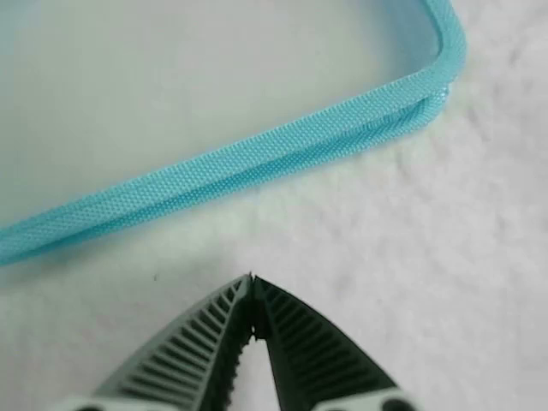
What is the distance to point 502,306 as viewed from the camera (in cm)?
15.7

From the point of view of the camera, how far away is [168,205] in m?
0.172

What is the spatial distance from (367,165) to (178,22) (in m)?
0.121

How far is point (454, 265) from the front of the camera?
0.531ft

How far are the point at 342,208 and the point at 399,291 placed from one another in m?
0.042

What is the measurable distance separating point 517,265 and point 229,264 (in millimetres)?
120

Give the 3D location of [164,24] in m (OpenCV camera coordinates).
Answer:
(-0.056, -0.093, 0.199)

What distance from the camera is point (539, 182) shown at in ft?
0.548

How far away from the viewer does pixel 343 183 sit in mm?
174

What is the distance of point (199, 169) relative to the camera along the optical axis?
158 mm

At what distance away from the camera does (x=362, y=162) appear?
0.576ft

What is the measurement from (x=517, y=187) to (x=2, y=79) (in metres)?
0.250

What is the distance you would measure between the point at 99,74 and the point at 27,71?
3.6 centimetres

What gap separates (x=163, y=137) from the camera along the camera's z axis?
18.5 centimetres

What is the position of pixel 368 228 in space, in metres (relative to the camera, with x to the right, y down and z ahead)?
(0.041, 0.010, 0.168)

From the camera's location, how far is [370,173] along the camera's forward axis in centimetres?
17.4

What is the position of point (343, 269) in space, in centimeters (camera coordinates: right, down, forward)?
(3.0, 2.7, 16.5)

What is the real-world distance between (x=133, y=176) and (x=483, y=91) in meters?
0.167
